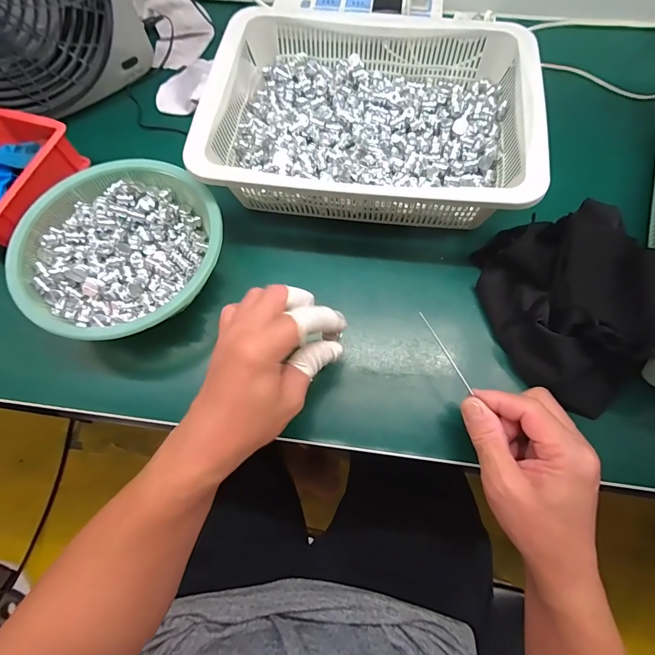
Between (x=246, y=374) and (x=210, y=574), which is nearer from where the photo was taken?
(x=246, y=374)

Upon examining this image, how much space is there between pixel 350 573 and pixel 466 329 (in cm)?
40.4

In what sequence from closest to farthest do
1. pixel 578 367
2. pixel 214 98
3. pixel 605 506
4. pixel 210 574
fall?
pixel 578 367 < pixel 214 98 < pixel 210 574 < pixel 605 506

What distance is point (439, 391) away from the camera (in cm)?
33.5

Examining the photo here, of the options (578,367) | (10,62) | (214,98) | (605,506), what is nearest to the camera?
(578,367)

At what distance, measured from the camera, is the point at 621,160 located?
0.433 m

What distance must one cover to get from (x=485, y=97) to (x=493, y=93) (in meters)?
0.012

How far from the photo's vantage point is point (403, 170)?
1.169ft

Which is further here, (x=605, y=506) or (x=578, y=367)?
(x=605, y=506)

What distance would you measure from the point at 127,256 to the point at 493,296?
0.367m

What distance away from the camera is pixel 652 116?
0.427m

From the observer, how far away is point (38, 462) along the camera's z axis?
1.163m

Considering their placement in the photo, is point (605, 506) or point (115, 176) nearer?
point (115, 176)

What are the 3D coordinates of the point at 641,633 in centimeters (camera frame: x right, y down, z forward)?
(87.1, 84.6, 100.2)

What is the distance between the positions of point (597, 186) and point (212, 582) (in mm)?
721

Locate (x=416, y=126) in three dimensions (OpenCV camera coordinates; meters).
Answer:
(0.102, -0.231, 0.404)

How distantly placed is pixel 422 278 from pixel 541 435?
189 millimetres

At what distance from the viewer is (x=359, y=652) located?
0.374 metres

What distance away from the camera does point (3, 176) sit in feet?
1.265

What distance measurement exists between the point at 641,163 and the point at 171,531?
0.614m

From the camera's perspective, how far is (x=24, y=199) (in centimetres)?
38.0

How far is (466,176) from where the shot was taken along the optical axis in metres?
0.373

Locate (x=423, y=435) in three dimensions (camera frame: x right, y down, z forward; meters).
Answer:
(0.086, 0.096, 0.326)
